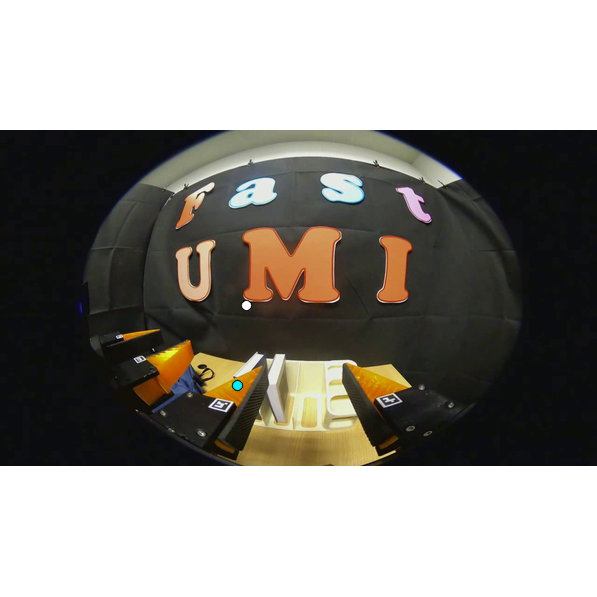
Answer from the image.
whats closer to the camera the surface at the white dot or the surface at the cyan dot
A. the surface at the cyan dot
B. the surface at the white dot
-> A
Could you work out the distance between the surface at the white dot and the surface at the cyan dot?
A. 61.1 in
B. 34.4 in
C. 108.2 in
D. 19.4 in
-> D
